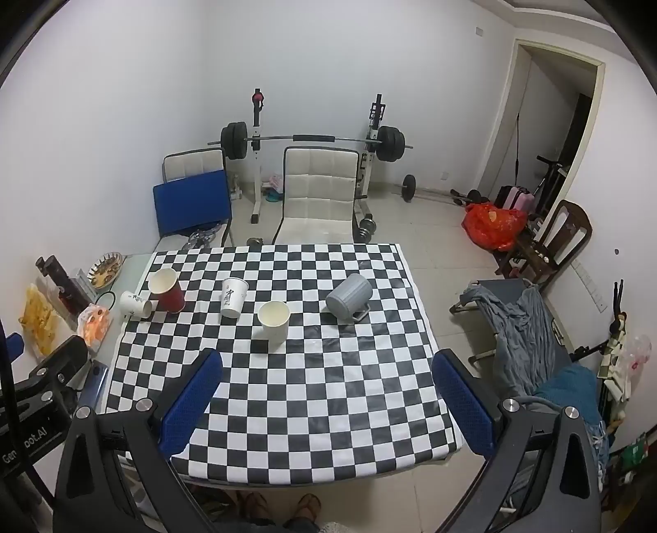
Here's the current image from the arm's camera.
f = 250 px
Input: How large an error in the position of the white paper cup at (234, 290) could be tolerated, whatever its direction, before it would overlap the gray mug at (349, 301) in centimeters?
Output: Approx. 21.1 cm
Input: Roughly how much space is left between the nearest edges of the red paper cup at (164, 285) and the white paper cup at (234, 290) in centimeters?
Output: Approx. 11.3 cm
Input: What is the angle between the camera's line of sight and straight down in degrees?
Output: Approx. 44 degrees
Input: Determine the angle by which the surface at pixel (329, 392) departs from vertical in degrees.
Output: Approx. 90 degrees
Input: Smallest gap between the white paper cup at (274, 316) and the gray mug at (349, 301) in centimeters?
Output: Approx. 10.9 cm
